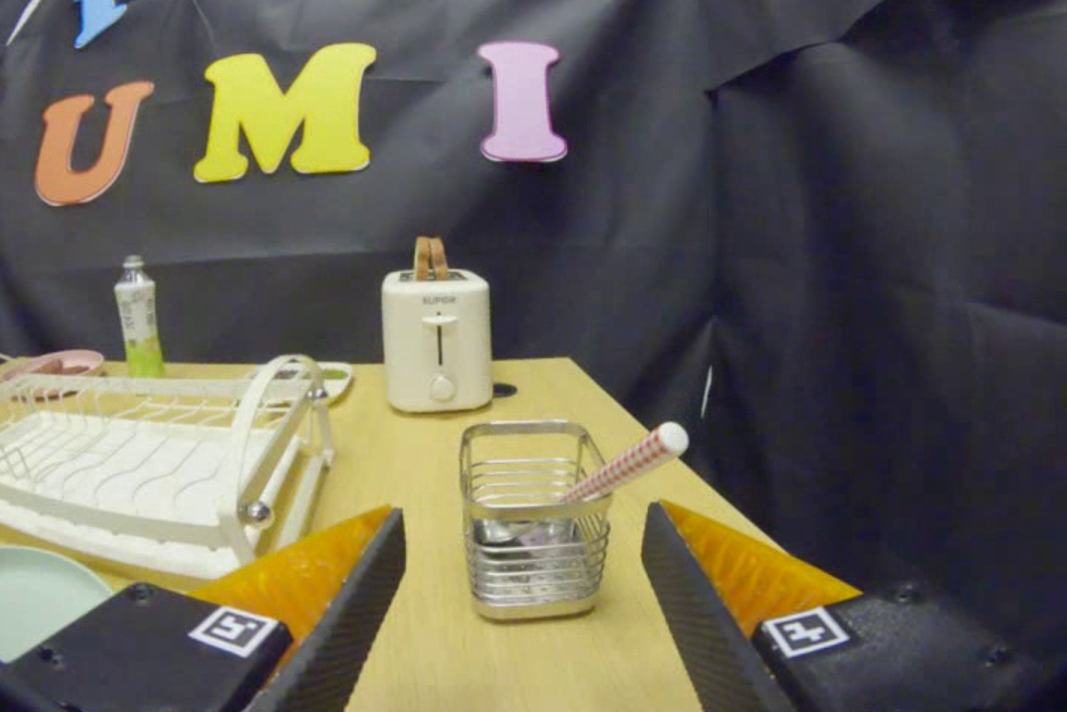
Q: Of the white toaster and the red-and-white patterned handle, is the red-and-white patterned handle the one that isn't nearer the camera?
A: No.
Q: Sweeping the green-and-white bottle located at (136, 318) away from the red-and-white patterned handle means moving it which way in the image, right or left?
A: Left.
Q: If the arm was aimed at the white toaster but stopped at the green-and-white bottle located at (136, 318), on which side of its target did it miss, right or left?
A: Left.
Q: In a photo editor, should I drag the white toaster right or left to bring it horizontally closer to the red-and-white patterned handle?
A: Right.
